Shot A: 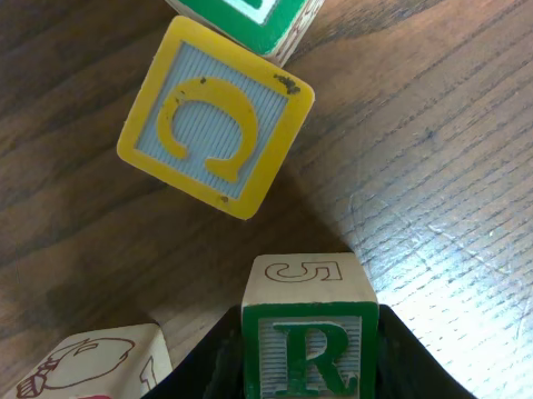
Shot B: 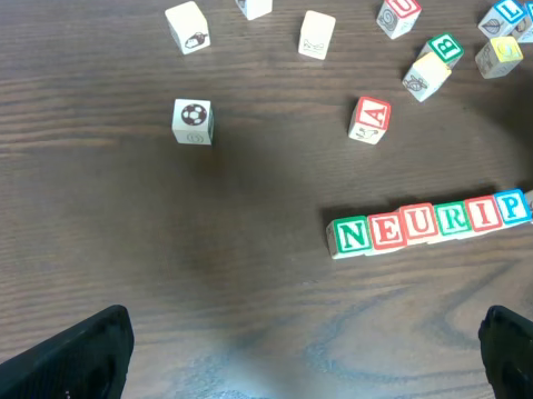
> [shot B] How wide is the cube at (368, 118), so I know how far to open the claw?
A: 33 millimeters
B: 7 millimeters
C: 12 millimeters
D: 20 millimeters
A: 33 millimeters
